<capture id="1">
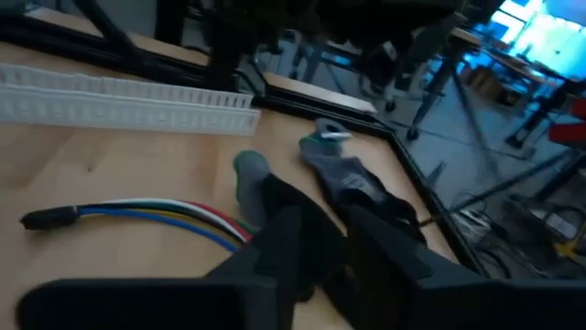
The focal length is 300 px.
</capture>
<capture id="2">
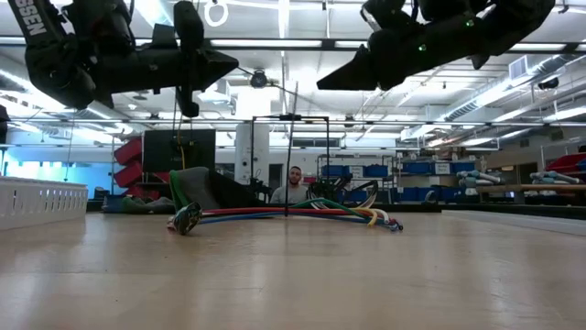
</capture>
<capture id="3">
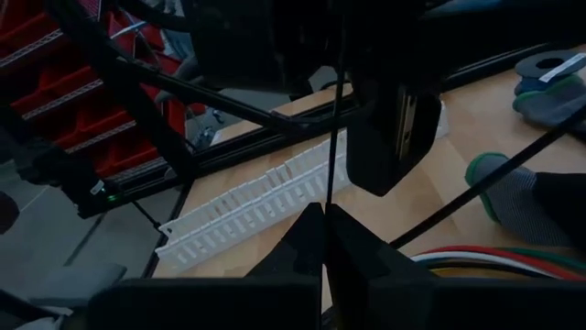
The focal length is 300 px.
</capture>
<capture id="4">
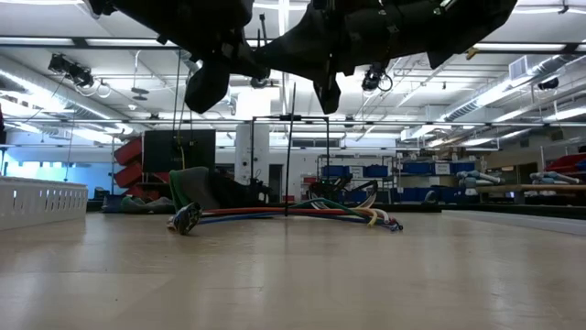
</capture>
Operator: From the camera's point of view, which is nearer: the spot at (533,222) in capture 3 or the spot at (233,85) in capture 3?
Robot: the spot at (233,85) in capture 3
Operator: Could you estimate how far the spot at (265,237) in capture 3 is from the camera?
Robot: around 14.5 in
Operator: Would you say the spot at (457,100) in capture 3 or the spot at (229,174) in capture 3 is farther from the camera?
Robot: the spot at (229,174) in capture 3
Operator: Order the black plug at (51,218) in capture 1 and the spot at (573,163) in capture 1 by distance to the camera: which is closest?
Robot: the black plug at (51,218) in capture 1
